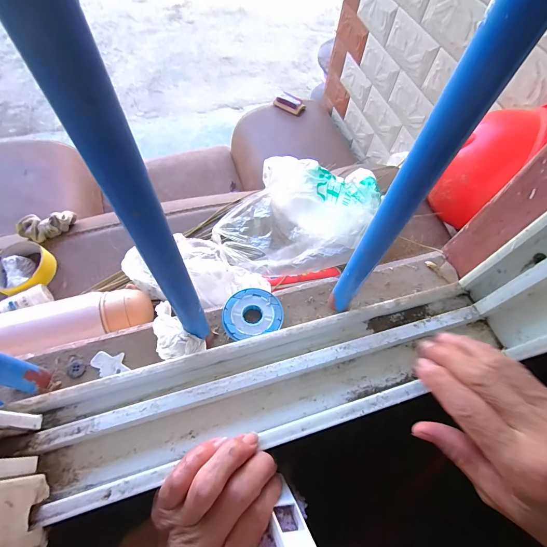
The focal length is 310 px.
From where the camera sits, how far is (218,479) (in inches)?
7.42

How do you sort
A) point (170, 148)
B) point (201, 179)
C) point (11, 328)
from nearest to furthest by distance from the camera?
point (11, 328)
point (201, 179)
point (170, 148)

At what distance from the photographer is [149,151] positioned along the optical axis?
231.4cm

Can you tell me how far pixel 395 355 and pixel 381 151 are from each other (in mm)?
950

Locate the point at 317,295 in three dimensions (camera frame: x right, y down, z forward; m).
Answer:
(0.047, 0.023, 0.327)

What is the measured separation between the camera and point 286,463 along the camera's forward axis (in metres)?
0.464

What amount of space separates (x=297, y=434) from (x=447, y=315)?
0.169 meters

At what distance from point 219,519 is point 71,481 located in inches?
4.58

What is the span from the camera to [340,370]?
27.1 centimetres

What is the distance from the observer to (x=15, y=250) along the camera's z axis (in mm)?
492

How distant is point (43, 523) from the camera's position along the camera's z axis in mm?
192

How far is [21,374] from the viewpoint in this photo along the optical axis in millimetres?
237

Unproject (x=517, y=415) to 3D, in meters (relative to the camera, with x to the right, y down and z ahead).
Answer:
(0.145, 0.084, 0.183)

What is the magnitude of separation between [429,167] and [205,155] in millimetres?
1385

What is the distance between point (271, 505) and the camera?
201mm

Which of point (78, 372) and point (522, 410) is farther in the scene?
point (78, 372)

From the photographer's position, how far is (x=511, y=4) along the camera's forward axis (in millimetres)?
102

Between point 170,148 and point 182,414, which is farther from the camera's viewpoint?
point 170,148

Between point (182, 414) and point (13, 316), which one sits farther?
point (13, 316)

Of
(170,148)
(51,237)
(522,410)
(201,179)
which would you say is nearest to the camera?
(522,410)

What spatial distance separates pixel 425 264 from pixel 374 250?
0.168 metres

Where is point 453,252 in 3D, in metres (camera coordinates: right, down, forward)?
(0.201, -0.023, 0.344)

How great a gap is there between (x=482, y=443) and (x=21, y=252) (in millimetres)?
630
